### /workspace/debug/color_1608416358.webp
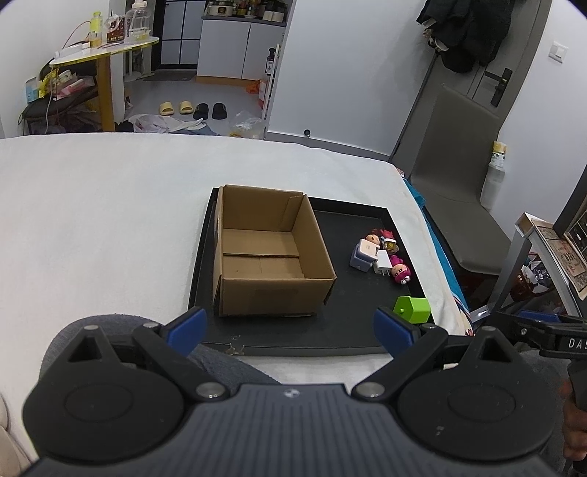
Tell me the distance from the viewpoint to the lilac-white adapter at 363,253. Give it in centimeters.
About 48.9 centimeters from the camera.
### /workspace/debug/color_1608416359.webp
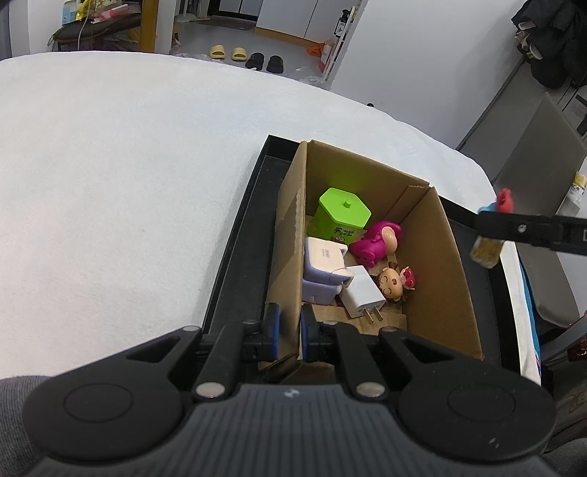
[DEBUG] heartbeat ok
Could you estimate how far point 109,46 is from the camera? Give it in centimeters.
It's about 87.3 centimeters away.
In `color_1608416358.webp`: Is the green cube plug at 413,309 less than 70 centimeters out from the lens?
Yes.
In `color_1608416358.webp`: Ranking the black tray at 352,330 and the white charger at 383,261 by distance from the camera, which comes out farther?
The white charger.
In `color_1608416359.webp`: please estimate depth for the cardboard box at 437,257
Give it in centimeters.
Depth: 23.5 centimeters.
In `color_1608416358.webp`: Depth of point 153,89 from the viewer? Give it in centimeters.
About 201.3 centimeters.
